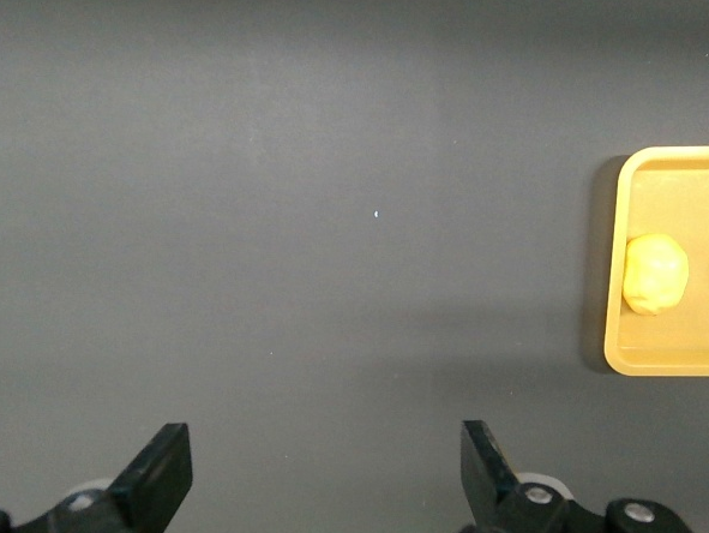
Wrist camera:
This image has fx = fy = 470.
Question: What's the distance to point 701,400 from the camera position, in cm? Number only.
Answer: 57.0

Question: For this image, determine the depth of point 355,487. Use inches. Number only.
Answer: 23.9

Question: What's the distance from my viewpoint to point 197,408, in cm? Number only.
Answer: 60.4

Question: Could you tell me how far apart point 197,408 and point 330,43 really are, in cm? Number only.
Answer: 48.1

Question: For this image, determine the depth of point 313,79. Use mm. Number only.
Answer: 541

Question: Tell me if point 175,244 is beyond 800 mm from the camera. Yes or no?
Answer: No

